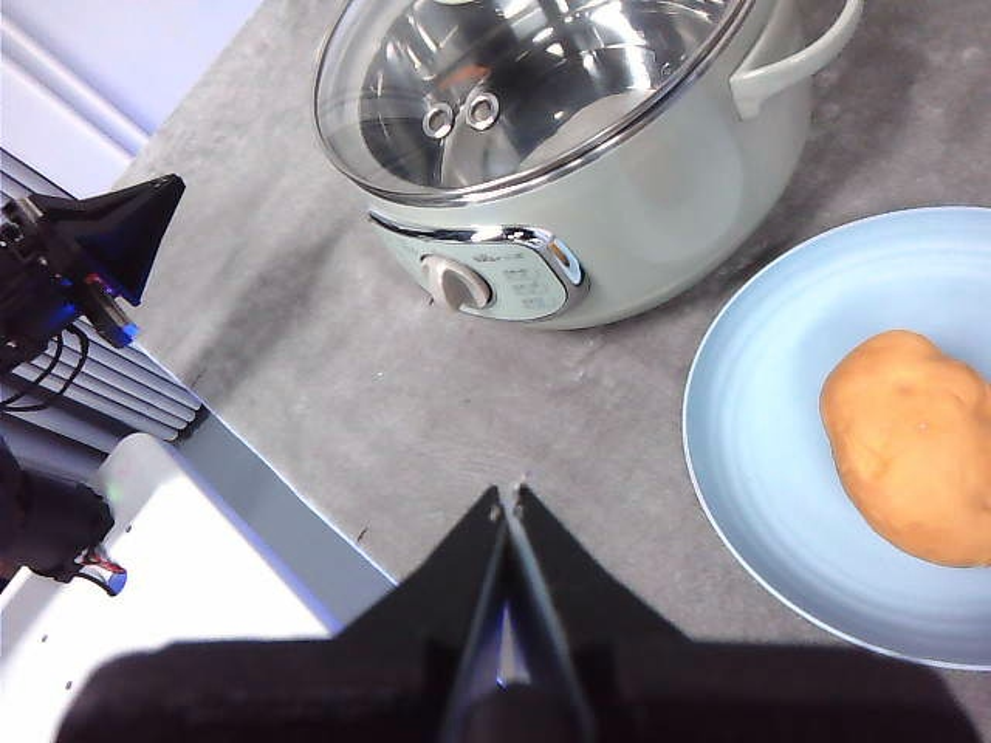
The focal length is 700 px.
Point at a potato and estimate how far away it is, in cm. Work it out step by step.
Position in the image: (912, 440)
Edges: (905, 330), (905, 550)
Size in the image = 550 - 330 = 220 px
True size ≈ 8.5 cm
Depth = focal length · true size / size in the image = 700 · 8.5 / 220 = 27.0 cm
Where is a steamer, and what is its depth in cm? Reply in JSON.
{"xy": [620, 203], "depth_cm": 30.3}
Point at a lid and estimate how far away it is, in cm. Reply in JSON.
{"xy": [527, 78], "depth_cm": 45.4}
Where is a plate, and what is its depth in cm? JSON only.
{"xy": [757, 451], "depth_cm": 33.0}
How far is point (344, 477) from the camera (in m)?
0.438
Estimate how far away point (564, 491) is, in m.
0.370
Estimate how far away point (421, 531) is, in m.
0.396
